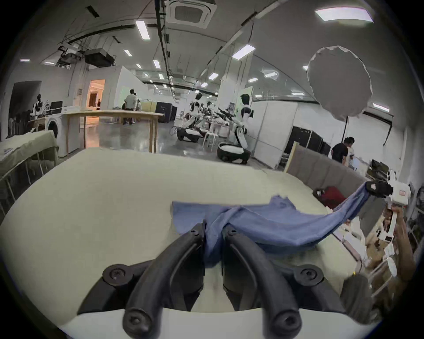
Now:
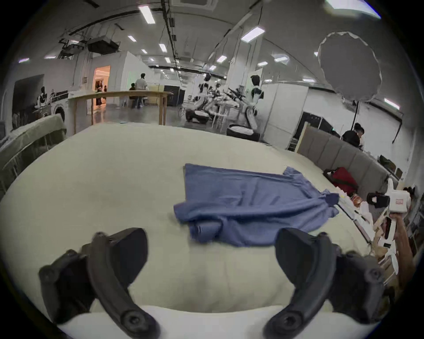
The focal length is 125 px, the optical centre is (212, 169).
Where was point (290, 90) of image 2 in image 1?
[280, 106]
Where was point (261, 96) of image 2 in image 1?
[251, 115]
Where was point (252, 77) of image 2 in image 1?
[242, 96]
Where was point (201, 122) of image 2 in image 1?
[192, 140]
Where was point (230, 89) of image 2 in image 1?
[220, 110]
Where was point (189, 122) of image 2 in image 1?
[181, 140]
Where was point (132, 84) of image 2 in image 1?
[125, 100]
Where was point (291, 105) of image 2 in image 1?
[281, 121]
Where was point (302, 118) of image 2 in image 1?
[292, 132]
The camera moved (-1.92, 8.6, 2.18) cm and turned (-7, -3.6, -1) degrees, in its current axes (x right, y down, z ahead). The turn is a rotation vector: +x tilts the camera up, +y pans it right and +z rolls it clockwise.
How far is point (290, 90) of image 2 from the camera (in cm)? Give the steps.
Match in image 1: (280, 106)
Lens distortion: too large to triangulate
Depth: about 228.3 cm
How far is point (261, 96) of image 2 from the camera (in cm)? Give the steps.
Match in image 1: (251, 115)
Lens distortion: too large to triangulate
Depth: about 217.7 cm
